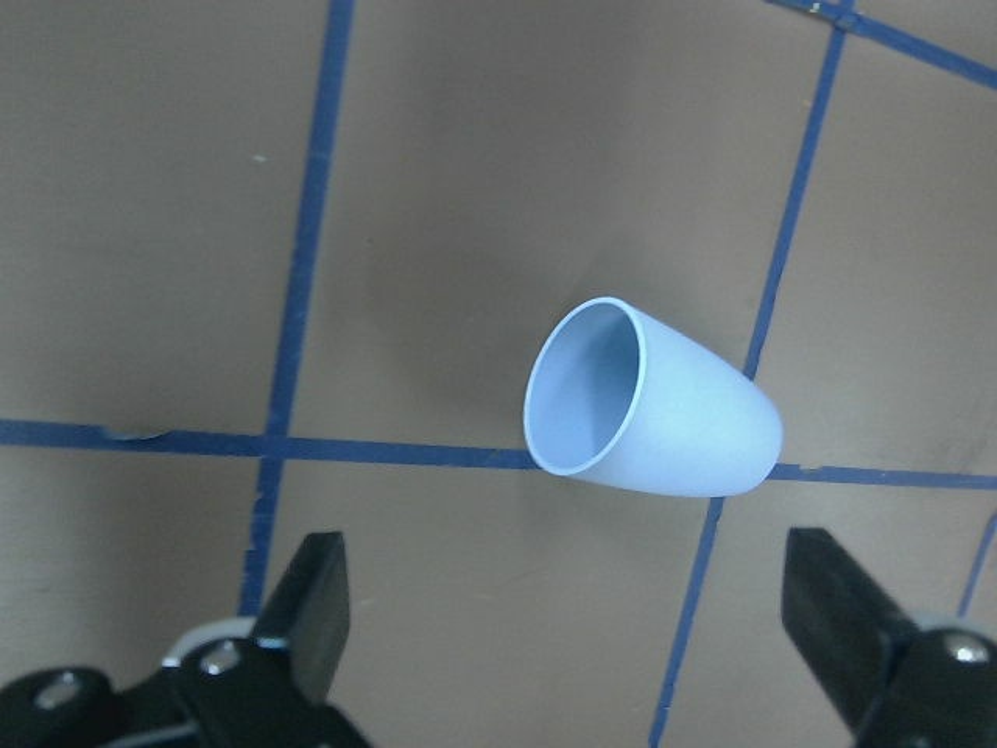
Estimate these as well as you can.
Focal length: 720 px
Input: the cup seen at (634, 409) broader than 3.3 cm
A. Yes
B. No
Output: A
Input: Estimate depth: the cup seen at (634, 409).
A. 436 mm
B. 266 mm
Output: B
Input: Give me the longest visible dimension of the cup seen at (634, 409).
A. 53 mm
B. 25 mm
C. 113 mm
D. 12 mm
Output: C
